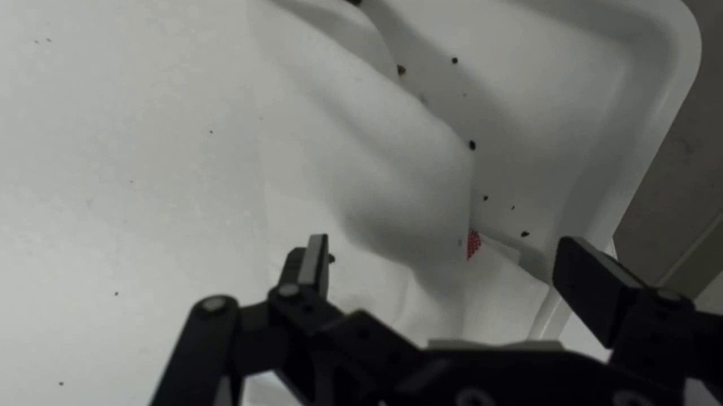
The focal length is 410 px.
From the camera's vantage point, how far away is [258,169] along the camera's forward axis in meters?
0.224

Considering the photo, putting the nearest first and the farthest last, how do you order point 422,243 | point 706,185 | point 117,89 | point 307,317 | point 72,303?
point 307,317, point 422,243, point 117,89, point 72,303, point 706,185

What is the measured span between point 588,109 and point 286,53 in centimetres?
14.6

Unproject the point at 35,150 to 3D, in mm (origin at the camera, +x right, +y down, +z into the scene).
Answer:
(-175, -29, 222)

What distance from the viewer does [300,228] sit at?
0.220 meters

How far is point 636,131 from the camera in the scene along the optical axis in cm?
18.4

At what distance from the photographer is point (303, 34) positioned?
17.1 cm

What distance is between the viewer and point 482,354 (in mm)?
94

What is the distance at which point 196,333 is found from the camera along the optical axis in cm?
9.4

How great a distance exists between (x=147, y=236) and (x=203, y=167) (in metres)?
0.054

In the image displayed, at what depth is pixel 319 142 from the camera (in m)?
0.195

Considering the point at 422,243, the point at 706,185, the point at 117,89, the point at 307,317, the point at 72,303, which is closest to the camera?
the point at 307,317

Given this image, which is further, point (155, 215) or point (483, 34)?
point (155, 215)

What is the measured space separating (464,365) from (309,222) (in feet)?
0.473

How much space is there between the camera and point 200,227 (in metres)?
0.234

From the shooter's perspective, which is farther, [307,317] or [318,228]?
[318,228]

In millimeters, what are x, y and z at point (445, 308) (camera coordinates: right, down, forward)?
(40, 49, 197)

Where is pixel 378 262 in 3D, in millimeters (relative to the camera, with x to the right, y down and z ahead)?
(8, 28, 203)

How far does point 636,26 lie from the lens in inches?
7.27

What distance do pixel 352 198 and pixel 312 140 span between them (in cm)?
3.4

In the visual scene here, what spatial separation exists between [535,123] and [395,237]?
0.090 metres

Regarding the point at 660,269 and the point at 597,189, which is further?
the point at 660,269

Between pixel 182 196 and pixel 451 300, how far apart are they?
153 millimetres
